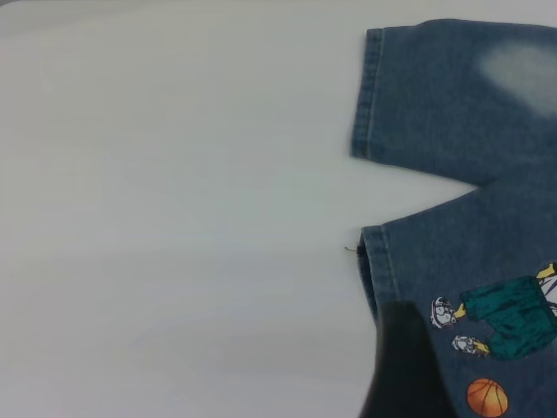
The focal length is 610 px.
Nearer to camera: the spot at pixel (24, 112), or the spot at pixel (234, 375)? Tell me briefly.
Closer: the spot at pixel (234, 375)
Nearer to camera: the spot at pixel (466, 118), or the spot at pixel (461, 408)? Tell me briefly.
Closer: the spot at pixel (461, 408)
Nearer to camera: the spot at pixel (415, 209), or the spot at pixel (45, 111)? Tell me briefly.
Closer: the spot at pixel (415, 209)
